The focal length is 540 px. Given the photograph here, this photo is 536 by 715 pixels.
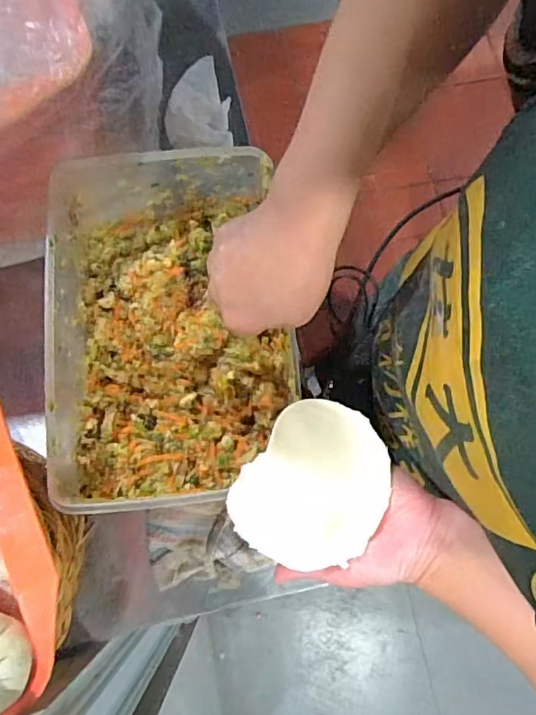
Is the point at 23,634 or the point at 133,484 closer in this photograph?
the point at 23,634

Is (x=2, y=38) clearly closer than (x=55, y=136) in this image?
Yes

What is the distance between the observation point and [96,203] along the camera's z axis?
1.668ft

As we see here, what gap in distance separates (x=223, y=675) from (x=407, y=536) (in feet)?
3.699

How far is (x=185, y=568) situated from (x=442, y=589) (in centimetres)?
23.9

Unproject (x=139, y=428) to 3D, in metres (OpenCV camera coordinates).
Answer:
(-0.111, 0.061, 0.464)

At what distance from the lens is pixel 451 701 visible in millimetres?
1293

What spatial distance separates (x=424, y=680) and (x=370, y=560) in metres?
1.171

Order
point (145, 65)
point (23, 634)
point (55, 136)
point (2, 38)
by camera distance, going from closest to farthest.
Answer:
point (23, 634), point (2, 38), point (55, 136), point (145, 65)

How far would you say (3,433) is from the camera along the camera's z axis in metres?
0.370

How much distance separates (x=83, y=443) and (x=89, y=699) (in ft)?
0.688

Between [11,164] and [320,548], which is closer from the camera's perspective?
[320,548]

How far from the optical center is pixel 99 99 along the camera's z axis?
46.4 centimetres

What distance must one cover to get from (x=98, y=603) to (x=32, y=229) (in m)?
0.357

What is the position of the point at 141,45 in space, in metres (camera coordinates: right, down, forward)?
(-0.115, -0.283, 0.487)

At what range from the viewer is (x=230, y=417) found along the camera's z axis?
0.449 metres

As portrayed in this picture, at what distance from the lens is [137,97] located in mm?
508

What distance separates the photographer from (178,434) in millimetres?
457

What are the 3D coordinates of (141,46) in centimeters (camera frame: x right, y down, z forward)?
(-11.5, -28.2, 48.7)

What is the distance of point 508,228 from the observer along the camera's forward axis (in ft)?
0.742

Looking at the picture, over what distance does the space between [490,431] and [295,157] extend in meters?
0.189

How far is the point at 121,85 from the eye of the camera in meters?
0.477

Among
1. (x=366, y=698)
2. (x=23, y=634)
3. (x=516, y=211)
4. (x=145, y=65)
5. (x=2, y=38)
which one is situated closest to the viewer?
(x=516, y=211)
